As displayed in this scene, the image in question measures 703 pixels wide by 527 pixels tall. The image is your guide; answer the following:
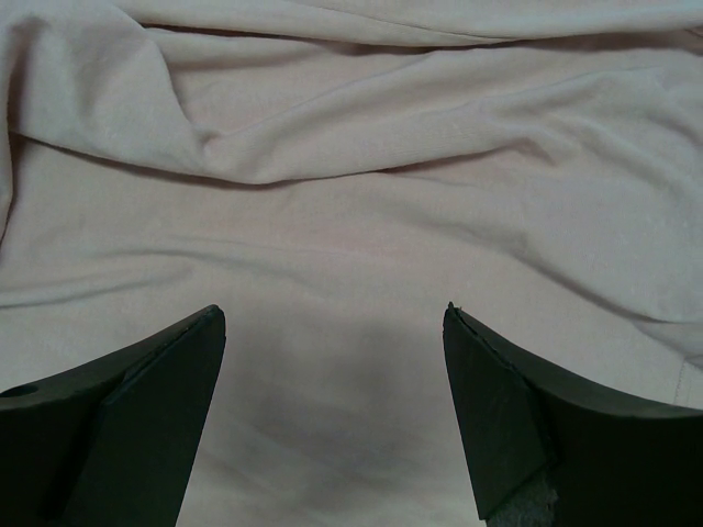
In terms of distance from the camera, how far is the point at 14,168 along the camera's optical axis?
202mm

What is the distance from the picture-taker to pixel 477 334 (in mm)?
116

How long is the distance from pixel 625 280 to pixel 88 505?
254mm

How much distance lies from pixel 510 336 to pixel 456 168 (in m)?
0.093

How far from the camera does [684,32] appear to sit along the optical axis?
243 mm

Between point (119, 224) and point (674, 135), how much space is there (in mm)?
302

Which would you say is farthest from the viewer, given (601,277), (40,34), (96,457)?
(601,277)

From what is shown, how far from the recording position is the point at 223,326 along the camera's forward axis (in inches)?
5.87

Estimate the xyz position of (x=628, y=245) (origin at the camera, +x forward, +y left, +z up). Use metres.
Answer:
(0.234, -0.152, 0.014)

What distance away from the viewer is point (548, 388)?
8.0 centimetres

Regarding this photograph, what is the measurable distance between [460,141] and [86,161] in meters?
0.188

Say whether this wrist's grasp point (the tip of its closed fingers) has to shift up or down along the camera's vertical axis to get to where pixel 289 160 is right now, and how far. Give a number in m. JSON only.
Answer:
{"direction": "up", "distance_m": 0.071}

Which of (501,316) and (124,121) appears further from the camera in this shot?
(501,316)

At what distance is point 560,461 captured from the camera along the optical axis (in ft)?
0.221

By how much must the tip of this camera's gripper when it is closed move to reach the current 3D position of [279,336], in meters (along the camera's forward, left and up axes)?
(0.063, 0.029, -0.016)

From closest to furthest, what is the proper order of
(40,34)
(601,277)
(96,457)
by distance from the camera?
(96,457)
(40,34)
(601,277)

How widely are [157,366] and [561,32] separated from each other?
0.846ft

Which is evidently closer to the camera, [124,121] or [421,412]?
[124,121]

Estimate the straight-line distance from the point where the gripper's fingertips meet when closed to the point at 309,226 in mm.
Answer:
79

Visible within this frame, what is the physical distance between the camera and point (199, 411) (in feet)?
0.410

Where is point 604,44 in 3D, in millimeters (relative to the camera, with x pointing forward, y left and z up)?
(238, -142, 126)

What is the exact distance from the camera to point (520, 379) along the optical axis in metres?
0.086

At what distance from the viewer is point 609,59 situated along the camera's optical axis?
0.781 ft

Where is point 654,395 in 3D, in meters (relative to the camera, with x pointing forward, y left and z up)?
(0.231, -0.165, -0.068)

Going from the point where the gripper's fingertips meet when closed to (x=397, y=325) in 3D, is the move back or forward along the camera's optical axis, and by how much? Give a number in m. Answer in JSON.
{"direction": "forward", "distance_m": 0.069}

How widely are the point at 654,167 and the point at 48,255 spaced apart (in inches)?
12.58

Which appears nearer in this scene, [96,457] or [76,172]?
[96,457]
